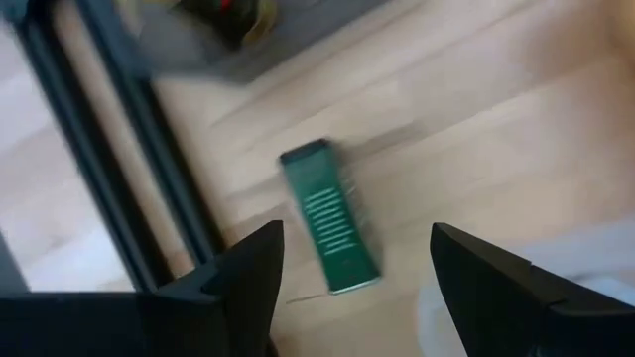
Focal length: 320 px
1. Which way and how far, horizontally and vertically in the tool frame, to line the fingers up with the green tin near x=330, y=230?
5 mm to the left, then 28 mm down.
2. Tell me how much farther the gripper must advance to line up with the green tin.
About 57 mm.
